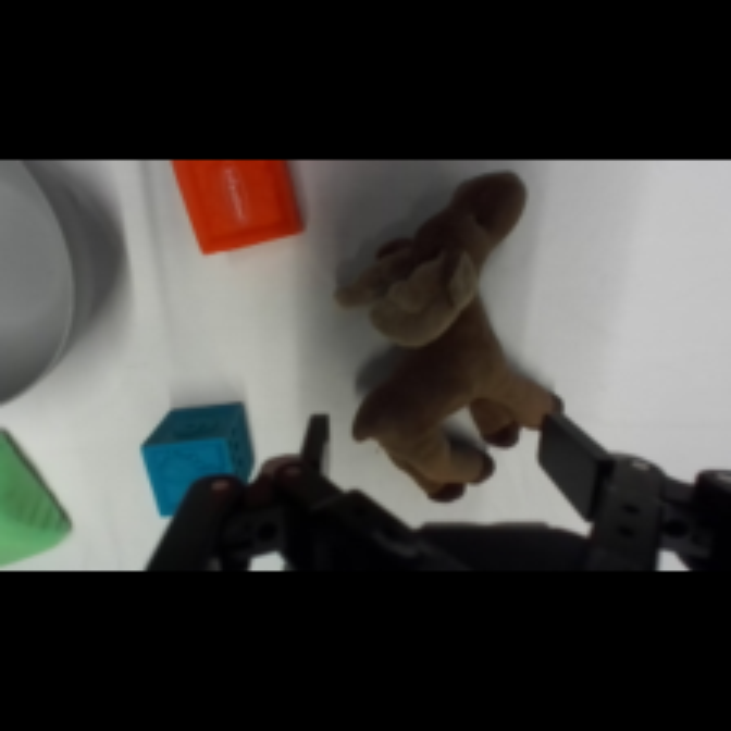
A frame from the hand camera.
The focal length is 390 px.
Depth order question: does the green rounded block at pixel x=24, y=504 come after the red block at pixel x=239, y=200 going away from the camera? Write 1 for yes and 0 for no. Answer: 1
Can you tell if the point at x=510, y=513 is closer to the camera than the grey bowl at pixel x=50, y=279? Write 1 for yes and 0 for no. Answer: 0
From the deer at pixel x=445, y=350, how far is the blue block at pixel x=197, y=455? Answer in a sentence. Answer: They're about 6.8in apart.
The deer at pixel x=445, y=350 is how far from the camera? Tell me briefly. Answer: Estimated at 9.6in.
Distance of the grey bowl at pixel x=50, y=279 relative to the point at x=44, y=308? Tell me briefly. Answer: Looks like 0.8in.
